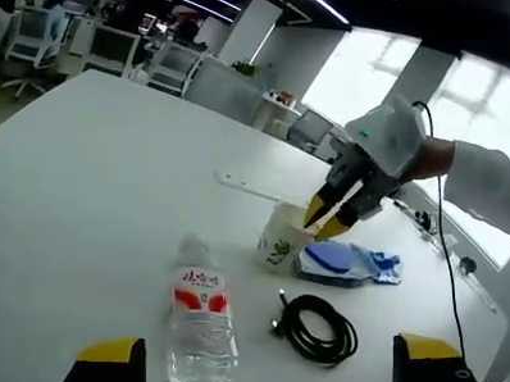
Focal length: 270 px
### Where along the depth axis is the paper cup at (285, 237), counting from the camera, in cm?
35.1

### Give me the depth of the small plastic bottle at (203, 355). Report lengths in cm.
18.1

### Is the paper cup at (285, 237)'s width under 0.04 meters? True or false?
false

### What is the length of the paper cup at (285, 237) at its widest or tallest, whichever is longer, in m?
0.103

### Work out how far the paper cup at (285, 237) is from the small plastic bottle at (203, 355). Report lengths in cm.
20.0

